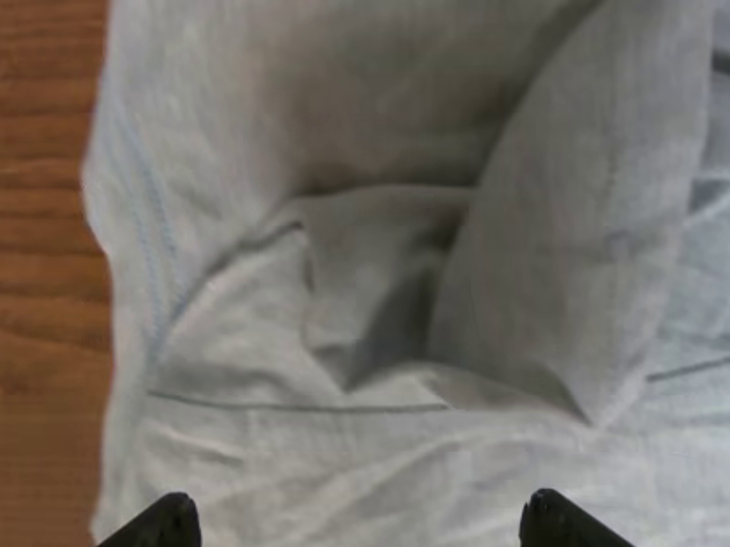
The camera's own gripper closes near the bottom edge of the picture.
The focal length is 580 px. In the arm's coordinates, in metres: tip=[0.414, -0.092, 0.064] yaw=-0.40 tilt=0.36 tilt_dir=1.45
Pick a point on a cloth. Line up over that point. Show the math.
Cloth: at (506, 232)
Spot straight below the gripper: (382, 410)
Offset right in the image ≈ 0.033 m
Offset up in the image ≈ 0.051 m
Image right, in the arm's axes = (cos(yaw), sin(yaw)) = (cos(-0.40), sin(-0.40)) = (0.921, -0.389)
Image up, in the arm's axes = (-sin(yaw), cos(yaw)) = (0.389, 0.921)
Move = offset right × image right + offset up × image up = 0.033 × (0.921, -0.389) + 0.051 × (0.389, 0.921) = (0.050, 0.034) m
Goal = tip + move = (0.414, -0.092) + (0.050, 0.034) = (0.464, -0.058) m
Distance to move = √(0.050² + 0.034²) = 0.060 m
Already lined up (within 0.02 m)? 0.060 ≥ 0.02, so no
